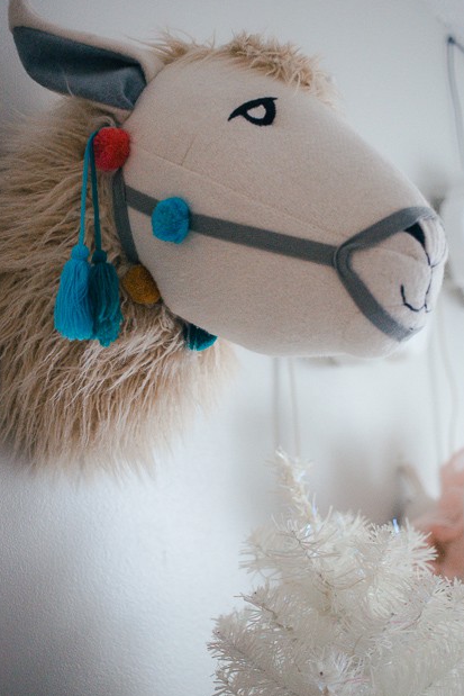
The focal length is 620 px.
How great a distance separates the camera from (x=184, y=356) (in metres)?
0.63

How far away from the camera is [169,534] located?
0.80 metres

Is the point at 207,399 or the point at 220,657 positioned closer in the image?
the point at 220,657

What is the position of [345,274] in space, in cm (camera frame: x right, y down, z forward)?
(8, -5, 46)

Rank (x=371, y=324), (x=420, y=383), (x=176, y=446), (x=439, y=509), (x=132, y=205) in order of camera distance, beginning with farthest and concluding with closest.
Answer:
(x=420, y=383), (x=439, y=509), (x=176, y=446), (x=132, y=205), (x=371, y=324)

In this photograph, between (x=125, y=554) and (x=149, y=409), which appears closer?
(x=149, y=409)

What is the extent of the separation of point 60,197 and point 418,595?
1.50ft

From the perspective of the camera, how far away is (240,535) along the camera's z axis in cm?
88

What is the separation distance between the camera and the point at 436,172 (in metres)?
1.32

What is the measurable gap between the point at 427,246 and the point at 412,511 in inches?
29.4

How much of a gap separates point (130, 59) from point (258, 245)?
0.72 feet

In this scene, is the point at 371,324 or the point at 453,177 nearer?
the point at 371,324

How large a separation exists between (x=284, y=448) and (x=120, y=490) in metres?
0.32

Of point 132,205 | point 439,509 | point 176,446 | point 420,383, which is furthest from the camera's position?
point 420,383

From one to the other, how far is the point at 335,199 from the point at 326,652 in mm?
340

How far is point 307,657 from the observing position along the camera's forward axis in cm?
48

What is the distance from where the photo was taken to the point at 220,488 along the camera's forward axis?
2.85ft

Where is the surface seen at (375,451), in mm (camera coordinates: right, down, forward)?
(258, 185, 1110)

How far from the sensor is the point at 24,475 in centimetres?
65

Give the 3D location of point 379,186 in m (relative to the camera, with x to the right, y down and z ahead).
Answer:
(0.11, -0.12, 0.47)

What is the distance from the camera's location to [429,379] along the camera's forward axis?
1271mm

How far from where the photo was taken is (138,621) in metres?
0.74

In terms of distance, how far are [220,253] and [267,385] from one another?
0.48 meters
